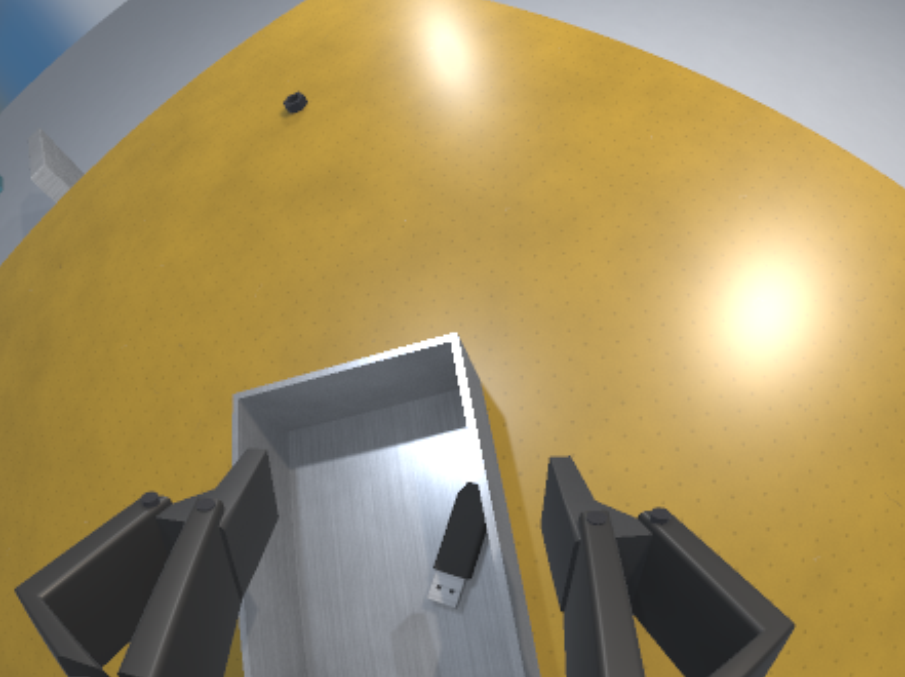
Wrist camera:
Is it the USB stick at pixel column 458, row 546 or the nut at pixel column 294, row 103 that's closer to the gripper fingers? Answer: The USB stick
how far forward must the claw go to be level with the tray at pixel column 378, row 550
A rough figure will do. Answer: 0.05 m
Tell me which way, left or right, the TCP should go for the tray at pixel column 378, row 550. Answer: Left
